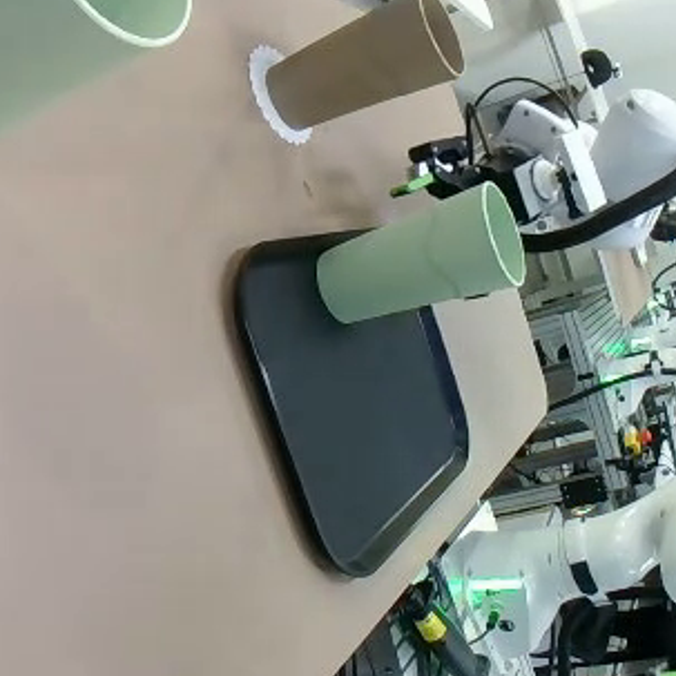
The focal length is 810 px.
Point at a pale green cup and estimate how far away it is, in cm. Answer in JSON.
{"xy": [458, 248], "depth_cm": 59.7}
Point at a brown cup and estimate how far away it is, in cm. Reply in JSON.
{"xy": [393, 52], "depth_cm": 59.9}
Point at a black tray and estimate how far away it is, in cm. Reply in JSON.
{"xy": [364, 411], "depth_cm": 68.6}
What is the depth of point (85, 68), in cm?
26.0
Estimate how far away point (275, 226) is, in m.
0.623
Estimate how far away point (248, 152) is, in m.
0.605
